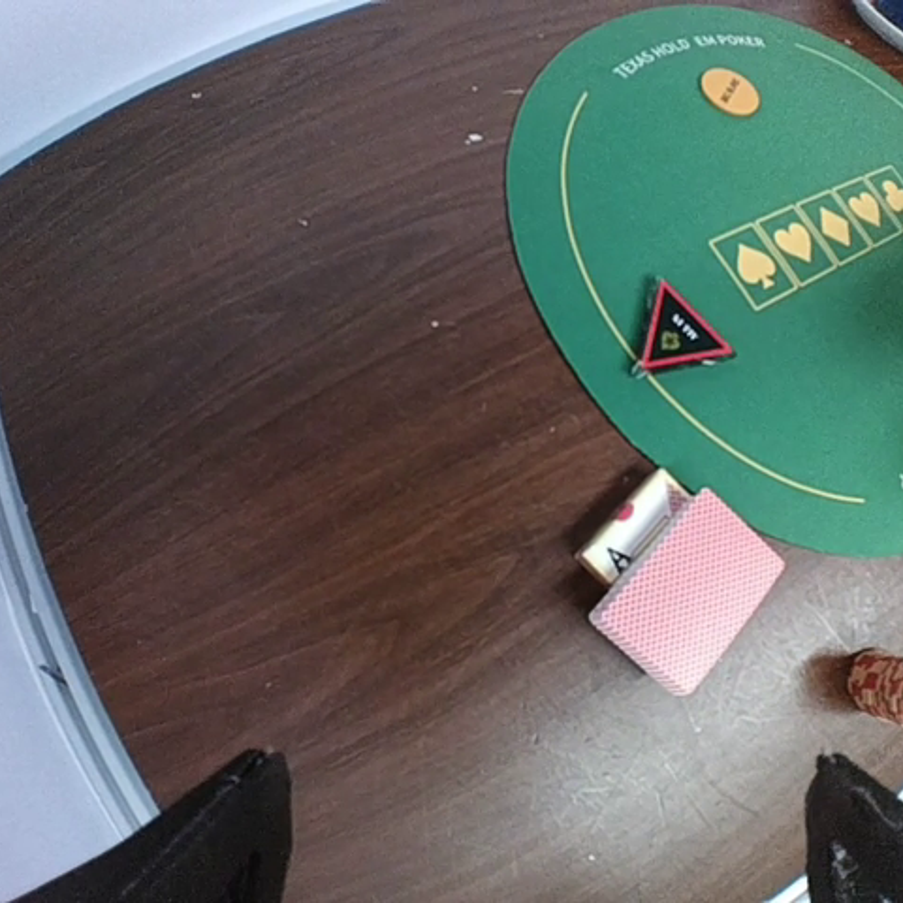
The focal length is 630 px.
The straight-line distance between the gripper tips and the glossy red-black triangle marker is 12.3 inches.
